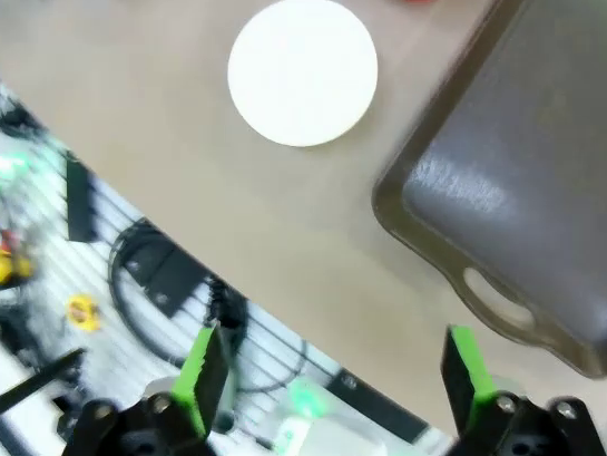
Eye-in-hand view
### what depth is the point at (54, 212) at
Measure in cm. A rough figure will do. Tell me briefly.
Roughly 62cm.

### Is the distance from the camera to the point at (289, 235) smaller than the distance from the camera to the point at (589, 439)? Yes or no?
No.

### Give me the range from the camera to the point at (175, 153). Measure in cm. A rough figure will do. Answer in a sentence.
Its depth is about 38cm.

### Any idea how far the point at (421, 34) is from the point at (175, 153) (cm)? A rough figure will do. Tell me briefly.
About 25cm.

### Depth to the point at (500, 90), please. Measure in cm. A rough figure will do. Tell me briefly.
29cm.

### Give an estimate of the distance between the point at (412, 161) and the point at (500, 90). Measure in cm. A rough figure will do. Tell me briefly.
approx 10cm

### how far apart the point at (289, 235) and the point at (54, 212)
Measure in cm. A rough figure will do. Tell me briefly.
Just about 50cm.

### How far away from the viewer does the point at (412, 161) sit (cm)? A rough figure will do. Tell me briefly.
Depth: 32cm.

